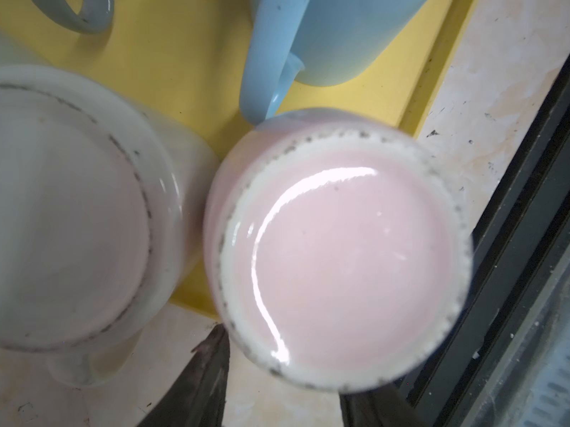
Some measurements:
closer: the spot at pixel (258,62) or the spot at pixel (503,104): The spot at pixel (258,62).
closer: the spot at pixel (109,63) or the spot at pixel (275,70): The spot at pixel (275,70).
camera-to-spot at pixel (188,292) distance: 15.2cm.
